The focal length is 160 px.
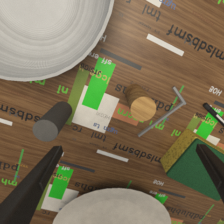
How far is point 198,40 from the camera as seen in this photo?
0.20 meters

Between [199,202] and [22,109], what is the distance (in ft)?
1.17

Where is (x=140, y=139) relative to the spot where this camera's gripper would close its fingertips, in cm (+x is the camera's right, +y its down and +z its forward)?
(3.3, 1.7, 13.3)

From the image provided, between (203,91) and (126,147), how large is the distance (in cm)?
14.6

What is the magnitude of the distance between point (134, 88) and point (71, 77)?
0.281 ft

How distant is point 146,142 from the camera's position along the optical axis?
256 millimetres

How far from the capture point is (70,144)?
0.838 feet

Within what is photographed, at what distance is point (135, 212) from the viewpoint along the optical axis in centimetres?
30.4

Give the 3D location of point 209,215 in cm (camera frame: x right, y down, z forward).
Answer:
(20.2, 21.4, 31.7)

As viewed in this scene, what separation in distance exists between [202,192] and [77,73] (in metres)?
0.26

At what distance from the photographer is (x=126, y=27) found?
198mm

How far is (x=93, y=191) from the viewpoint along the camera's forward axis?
25.8cm

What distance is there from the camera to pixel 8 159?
264 millimetres

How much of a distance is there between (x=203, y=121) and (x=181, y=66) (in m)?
0.10

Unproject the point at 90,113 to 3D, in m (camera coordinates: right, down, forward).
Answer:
(-0.031, 0.002, 0.238)

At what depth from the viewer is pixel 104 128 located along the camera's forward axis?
0.25 meters

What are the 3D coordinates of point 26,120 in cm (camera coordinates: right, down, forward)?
(-12.2, 1.2, 24.1)

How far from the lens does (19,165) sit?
0.27 m

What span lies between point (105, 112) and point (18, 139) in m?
0.14
